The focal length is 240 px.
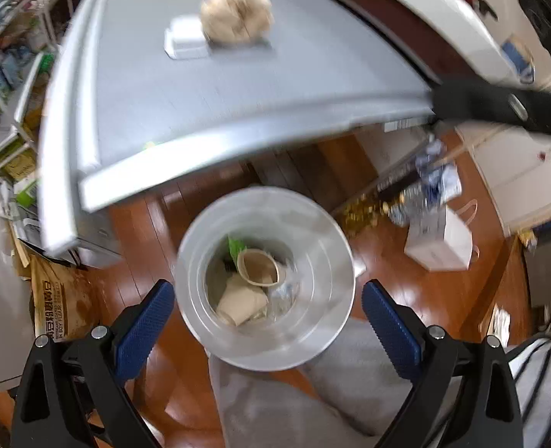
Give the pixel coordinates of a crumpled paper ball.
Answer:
(236,14)

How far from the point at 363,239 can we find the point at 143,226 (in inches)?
35.47

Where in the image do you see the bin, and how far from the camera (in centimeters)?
(265, 277), 45.4 centimeters

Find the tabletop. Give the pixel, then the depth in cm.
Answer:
(307, 85), 15.4 cm

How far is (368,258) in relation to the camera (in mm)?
974

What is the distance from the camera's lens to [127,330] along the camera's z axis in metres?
0.067

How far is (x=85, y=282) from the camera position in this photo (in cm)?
57.7

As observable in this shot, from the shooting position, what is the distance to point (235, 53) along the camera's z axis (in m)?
0.148

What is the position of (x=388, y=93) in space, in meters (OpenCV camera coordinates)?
(0.109, -0.123, 0.182)

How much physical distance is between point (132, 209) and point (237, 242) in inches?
21.86

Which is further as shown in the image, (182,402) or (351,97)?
(182,402)

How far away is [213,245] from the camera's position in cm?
41.6

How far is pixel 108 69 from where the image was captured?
0.119 m

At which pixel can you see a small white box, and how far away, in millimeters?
(186, 40), 127 millimeters

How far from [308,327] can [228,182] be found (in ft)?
2.166

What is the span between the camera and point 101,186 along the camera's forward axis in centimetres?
9.1

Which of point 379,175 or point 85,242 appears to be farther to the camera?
point 379,175

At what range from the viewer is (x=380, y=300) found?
9.0cm

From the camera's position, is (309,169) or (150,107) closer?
(150,107)

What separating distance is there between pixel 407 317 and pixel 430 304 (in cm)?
128.3

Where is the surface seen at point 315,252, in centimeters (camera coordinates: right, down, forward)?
(7.5, 5.4, 44.3)

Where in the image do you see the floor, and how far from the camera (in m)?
[146,231], 0.764 m
